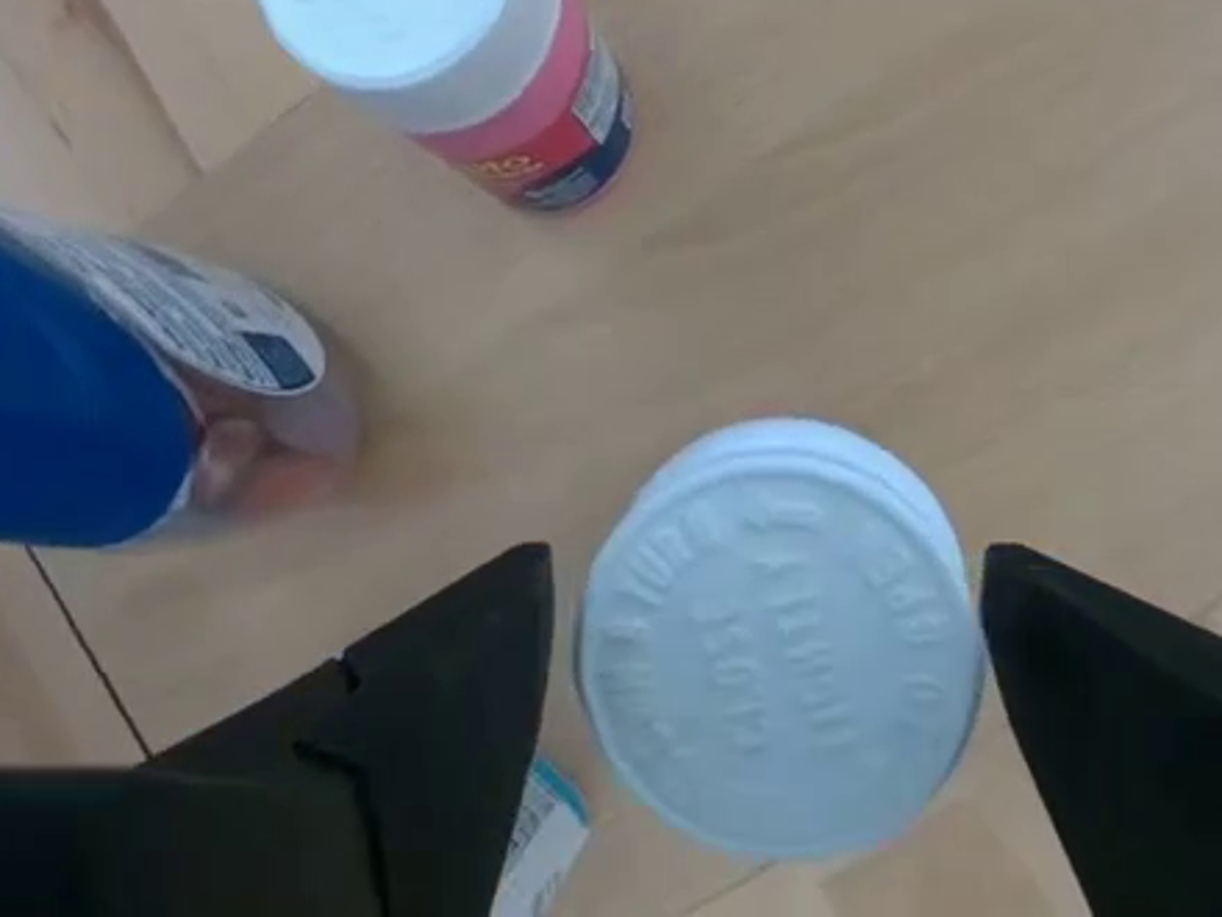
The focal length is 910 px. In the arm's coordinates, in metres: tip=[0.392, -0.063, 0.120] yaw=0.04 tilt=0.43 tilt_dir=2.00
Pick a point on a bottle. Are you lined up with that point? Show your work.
Bottle: at (79, 393)
Where the gripper would land: (780, 578)
Offset right in the picture ≈ -0.095 m
Offset up in the picture ≈ 0.024 m
Picture right, in the arm's axes = (cos(yaw), sin(yaw)) = (cos(0.04), sin(0.04)) = (0.999, 0.040)
Picture up, in the arm's axes = (-sin(yaw), cos(yaw)) = (-0.040, 0.999)
Move = offset right × picture right + offset up × picture up = -0.095 × (0.999, 0.040) + 0.024 × (-0.040, 0.999) = (-0.096, 0.020) m
New position = tip + move = (0.392, -0.063) + (-0.096, 0.020) = (0.296, -0.043) m
Length of the move = √((-0.096)² + 0.020²) = 0.098 m
Lined up (within 0.02 m)? 0.098 ≥ 0.02, so no
